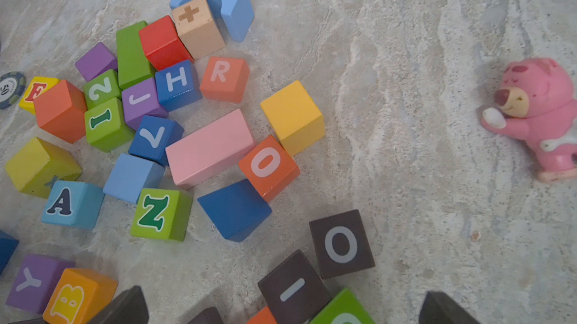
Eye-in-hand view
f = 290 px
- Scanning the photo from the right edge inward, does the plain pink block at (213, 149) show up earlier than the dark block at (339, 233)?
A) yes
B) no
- B)
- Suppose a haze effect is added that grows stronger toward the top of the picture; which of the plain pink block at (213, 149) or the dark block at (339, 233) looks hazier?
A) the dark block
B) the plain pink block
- B)
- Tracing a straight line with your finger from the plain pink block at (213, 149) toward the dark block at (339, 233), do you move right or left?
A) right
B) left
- A)
